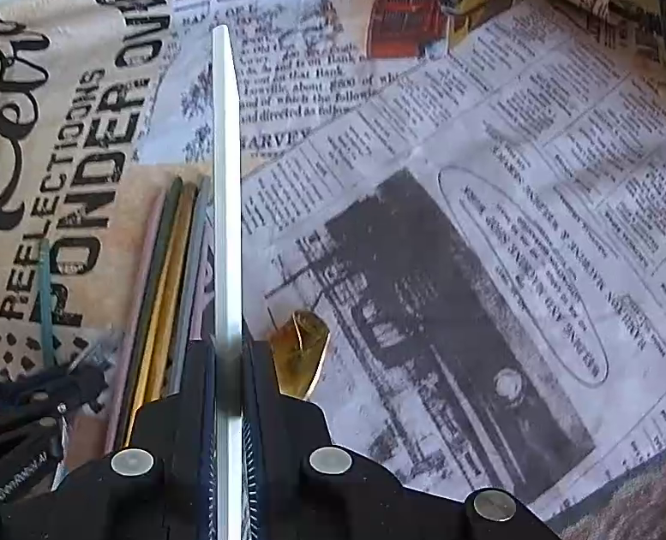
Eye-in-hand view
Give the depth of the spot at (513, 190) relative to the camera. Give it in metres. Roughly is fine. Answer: 0.26 metres
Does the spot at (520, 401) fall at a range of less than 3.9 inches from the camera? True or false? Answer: false
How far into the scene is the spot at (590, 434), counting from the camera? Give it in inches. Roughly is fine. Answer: 8 inches
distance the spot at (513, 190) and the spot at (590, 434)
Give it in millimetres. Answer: 124 millimetres
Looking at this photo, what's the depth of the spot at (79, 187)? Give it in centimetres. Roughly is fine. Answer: 31 centimetres
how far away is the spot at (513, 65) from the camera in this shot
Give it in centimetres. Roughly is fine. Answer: 29 centimetres
